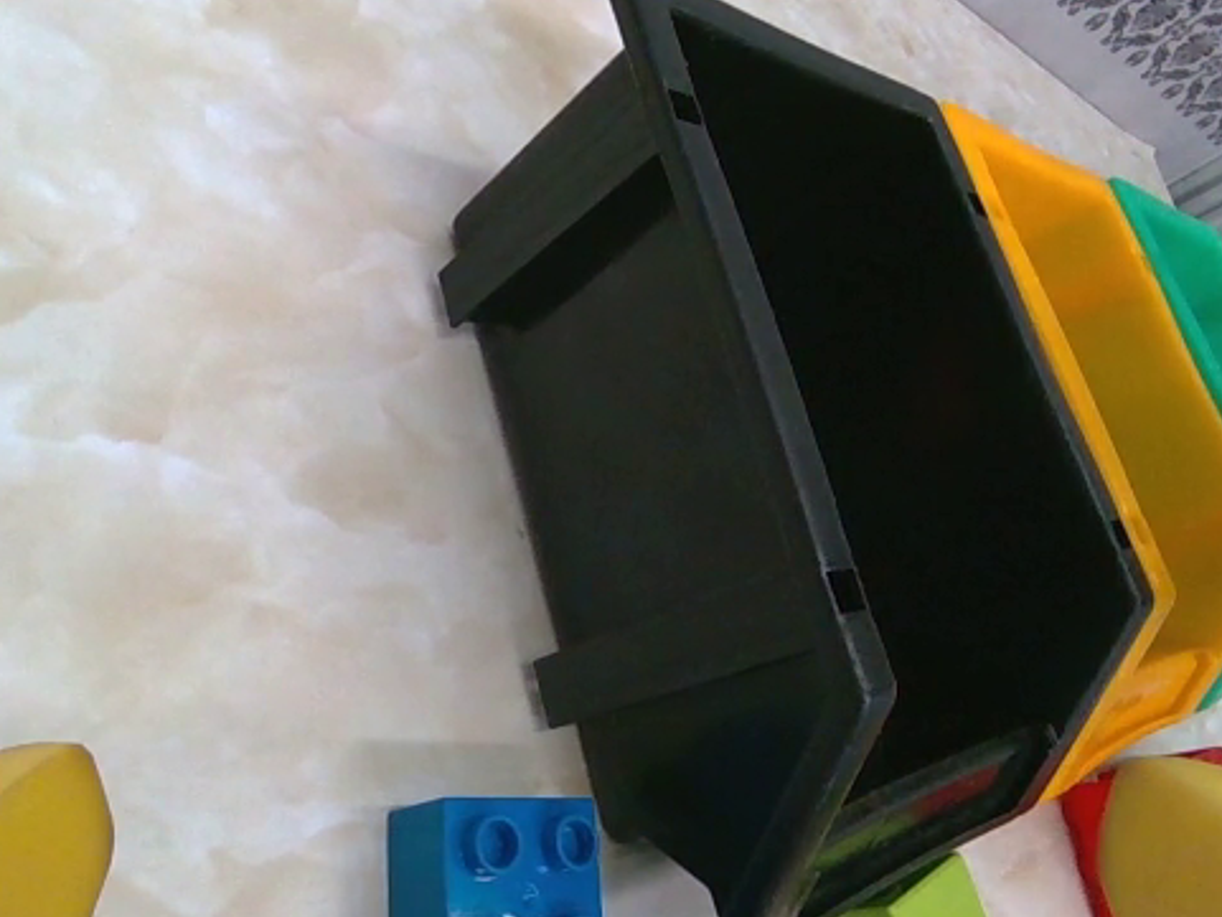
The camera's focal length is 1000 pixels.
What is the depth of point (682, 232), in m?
0.179
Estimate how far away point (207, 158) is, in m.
0.206
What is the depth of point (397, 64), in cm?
25.5
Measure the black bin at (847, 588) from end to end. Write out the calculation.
True span ≈ 17.3 cm
Edges: (595, 77), (937, 853)
Span in the image = √((937 − 595)² + (853 − 77)²) = 848 px
